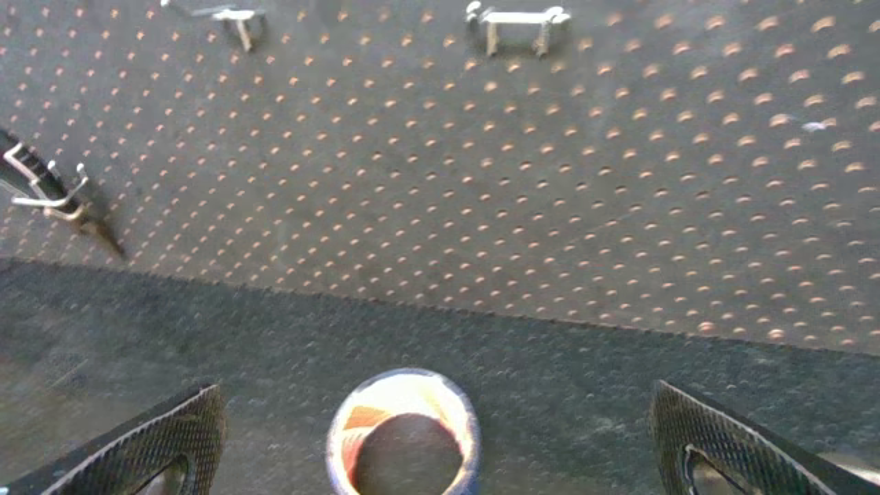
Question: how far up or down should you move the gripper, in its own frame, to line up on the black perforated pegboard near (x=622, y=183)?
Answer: Down: 25mm.

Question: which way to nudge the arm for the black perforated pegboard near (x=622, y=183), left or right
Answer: Right.

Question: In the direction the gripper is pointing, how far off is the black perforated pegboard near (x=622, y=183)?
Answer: ~207mm.

